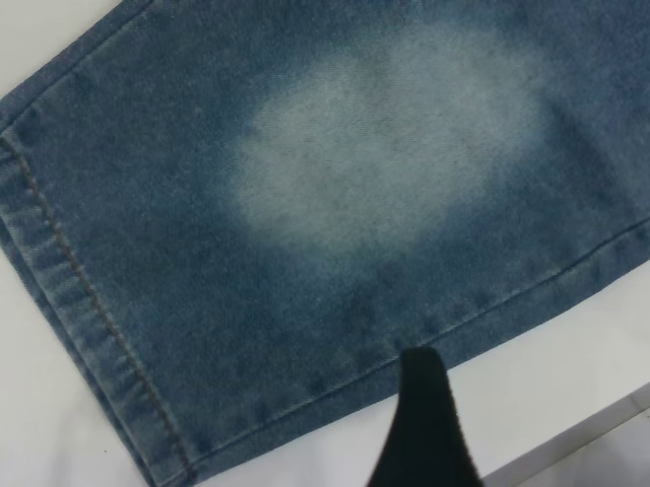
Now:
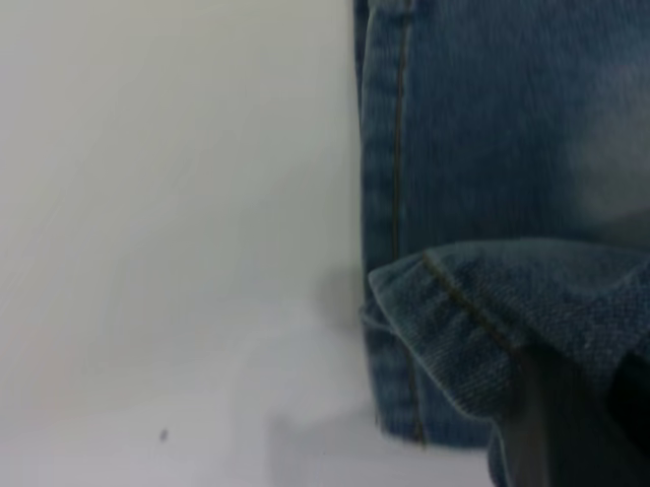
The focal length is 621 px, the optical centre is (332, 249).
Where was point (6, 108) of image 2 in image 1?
out of view
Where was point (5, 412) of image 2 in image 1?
out of view
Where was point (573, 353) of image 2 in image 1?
on the gripper
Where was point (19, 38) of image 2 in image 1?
out of view
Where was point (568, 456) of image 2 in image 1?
on the gripper
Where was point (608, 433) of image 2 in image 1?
on the gripper
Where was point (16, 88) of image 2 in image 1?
out of view
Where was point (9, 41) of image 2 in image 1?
out of view
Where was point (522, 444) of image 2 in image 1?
on the gripper
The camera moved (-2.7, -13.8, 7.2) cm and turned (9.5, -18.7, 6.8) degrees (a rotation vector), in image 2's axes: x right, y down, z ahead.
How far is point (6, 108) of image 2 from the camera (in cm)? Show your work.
Same point in image 1: out of view, so can't triangulate
Depth ≈ 28.4 cm
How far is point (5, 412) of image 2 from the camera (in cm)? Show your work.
Same point in image 1: out of view, so can't triangulate
Depth ≈ 25.4 cm
